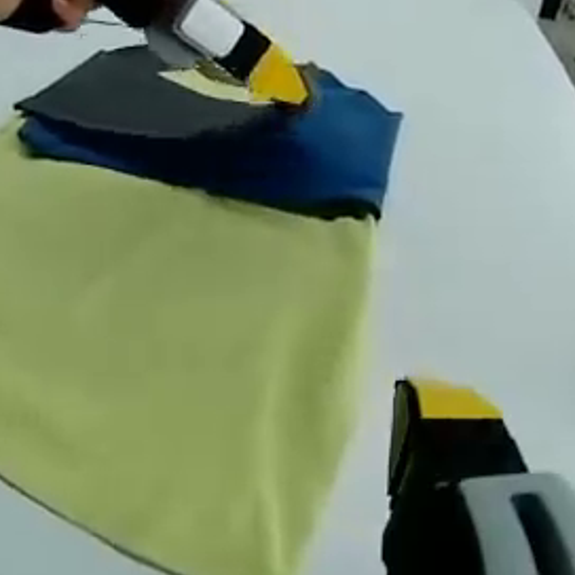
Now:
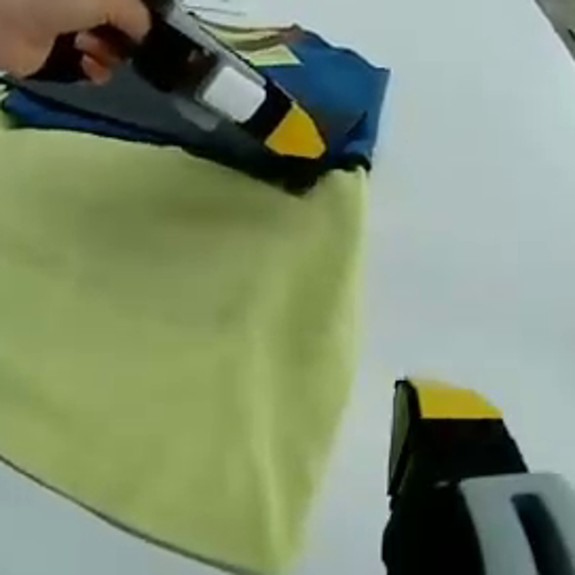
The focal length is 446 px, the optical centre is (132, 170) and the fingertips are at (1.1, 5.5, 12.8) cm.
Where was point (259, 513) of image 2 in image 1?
[261, 544]
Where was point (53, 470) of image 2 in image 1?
[65, 500]
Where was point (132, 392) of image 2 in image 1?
[143, 426]
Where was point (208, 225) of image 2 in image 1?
[222, 262]
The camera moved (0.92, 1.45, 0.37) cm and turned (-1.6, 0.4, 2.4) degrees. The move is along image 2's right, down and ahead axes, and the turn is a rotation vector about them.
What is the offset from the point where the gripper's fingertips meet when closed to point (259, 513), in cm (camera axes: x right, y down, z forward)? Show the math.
In image 1: (261, 544)
Lens distortion: too large to triangulate
Depth by eye ≈ 13.4 cm
Right of the camera ≈ 5.1 cm
Down from the camera ≈ 13.7 cm
Offset = (right, down, depth) − fingertips = (5.1, 13.7, 13.4) − (1.1, 5.5, 12.8) = (4.0, 8.2, 0.6) cm
Between the fingers? no
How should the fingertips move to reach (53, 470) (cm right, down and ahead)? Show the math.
In image 1: (65, 500)
Lens distortion: too large to triangulate
Depth by eye ≈ 15.9 cm
Right of the camera ≈ -3.4 cm
Down from the camera ≈ 12.9 cm
Offset = (right, down, depth) − fingertips = (-3.4, 12.9, 15.9) − (1.1, 5.5, 12.8) = (-4.5, 7.4, 3.1) cm
Between the fingers? no
